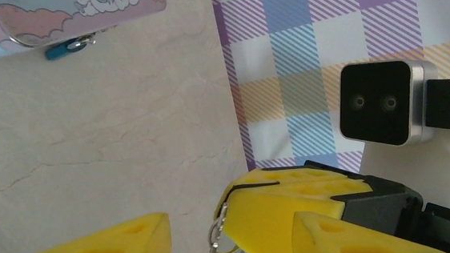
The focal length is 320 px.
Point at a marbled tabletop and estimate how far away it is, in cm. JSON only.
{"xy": [114, 148], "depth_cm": 32.1}
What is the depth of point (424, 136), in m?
0.147
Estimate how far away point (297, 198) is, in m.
0.105
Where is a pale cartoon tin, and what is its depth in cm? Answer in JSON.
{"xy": [25, 5], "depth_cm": 17.7}
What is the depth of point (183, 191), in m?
0.418
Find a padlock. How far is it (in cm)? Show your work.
Position in the image: (67, 49)
Opposite edges: (44, 55), (95, 39)
Span in pixels = √((95 - 44)² + (55 - 39)²) = 53 px
True span ≈ 4.7 cm
Distance from the camera = focal length × true span / span in pixels = 320 × 4.7 / 53 = 28.4 cm
